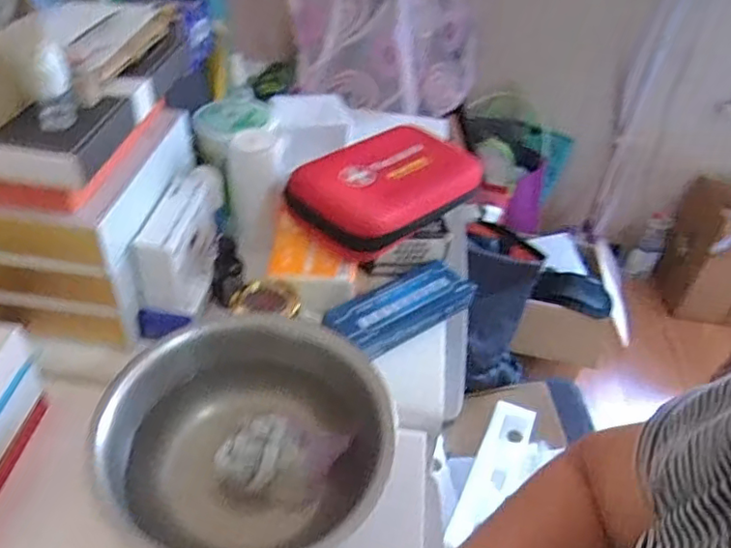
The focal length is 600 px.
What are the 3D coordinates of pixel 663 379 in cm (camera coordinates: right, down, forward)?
(99.7, 35.0, 204.1)

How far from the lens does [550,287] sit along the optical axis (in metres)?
1.557

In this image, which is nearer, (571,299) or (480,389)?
(480,389)

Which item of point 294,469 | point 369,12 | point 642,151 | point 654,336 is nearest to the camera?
point 294,469

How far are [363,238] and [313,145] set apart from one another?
0.205 metres

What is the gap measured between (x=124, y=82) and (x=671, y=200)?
1.852m

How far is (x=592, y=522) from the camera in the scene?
1.203 ft

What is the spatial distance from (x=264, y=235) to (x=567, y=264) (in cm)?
119.5

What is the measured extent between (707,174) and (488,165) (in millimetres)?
731

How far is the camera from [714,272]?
1823mm

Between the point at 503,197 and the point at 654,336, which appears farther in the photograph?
the point at 654,336

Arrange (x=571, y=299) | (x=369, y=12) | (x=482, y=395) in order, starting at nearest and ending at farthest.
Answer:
(x=369, y=12), (x=482, y=395), (x=571, y=299)

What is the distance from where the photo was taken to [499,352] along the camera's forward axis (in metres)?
1.348

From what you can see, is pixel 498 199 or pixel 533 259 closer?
pixel 533 259

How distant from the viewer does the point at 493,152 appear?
1.655m

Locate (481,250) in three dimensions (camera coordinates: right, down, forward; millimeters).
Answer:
(241, -49, 1254)

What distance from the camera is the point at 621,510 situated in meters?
0.370

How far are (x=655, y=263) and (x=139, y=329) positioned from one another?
1.916m

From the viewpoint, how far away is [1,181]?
424mm

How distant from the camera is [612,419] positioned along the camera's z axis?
1965 millimetres

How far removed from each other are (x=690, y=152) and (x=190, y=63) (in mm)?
1633

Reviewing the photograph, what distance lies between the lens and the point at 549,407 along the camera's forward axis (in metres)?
1.315

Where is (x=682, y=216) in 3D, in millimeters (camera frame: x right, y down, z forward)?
(1024, -186, 1953)
